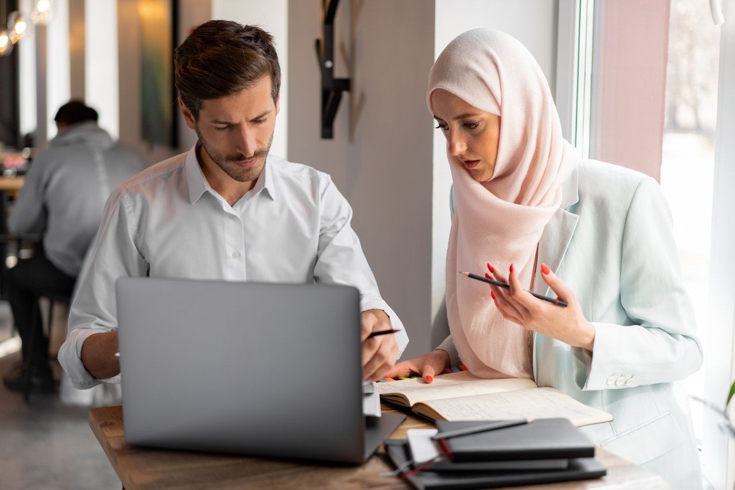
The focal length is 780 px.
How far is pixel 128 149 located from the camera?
4.23 meters

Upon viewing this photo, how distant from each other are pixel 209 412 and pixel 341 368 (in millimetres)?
215

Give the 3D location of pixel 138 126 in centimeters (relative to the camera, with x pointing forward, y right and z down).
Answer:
(593, -174, -90)

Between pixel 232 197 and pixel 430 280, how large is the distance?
0.66 metres

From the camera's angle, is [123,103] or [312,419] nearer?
[312,419]

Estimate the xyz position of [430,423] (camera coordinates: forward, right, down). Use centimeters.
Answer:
(130, 10, 30)

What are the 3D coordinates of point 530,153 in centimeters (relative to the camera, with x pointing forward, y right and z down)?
(158, 33, -18)

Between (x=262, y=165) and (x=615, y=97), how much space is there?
0.97 metres

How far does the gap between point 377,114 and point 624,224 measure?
1.12 m

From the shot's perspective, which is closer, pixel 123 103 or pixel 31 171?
pixel 31 171

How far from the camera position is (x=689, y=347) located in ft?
4.94

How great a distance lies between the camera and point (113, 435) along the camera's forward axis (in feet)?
4.05

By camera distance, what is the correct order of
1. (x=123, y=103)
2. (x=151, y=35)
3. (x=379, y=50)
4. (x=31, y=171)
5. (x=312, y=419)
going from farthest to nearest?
(x=123, y=103)
(x=151, y=35)
(x=31, y=171)
(x=379, y=50)
(x=312, y=419)

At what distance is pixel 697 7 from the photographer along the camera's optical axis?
1755mm

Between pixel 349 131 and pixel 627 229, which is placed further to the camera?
pixel 349 131

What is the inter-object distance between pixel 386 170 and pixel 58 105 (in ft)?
24.8

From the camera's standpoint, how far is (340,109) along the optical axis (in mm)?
2863

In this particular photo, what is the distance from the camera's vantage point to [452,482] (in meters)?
1.00

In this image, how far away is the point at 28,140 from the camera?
27.6 feet

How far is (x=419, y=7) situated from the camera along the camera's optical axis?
2098mm

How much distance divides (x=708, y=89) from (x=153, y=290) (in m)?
1.31

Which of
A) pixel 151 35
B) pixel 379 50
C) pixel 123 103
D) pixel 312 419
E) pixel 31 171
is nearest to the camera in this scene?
pixel 312 419

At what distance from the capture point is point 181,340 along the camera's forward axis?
108cm
